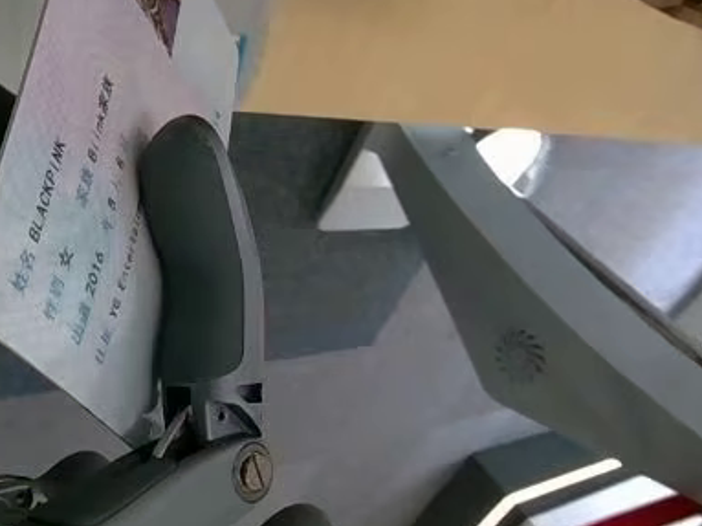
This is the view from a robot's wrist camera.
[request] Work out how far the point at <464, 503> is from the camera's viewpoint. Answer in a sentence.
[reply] In this image, the depth of the point at <464, 503> is roughly 10.1ft.
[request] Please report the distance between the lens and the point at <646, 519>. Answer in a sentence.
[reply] The point at <646, 519> sits 3.6ft from the camera.
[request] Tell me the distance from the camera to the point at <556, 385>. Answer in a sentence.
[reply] The z-distance from the camera to the point at <556, 385> is 4.1ft.
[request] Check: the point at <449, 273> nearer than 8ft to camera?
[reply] Yes.
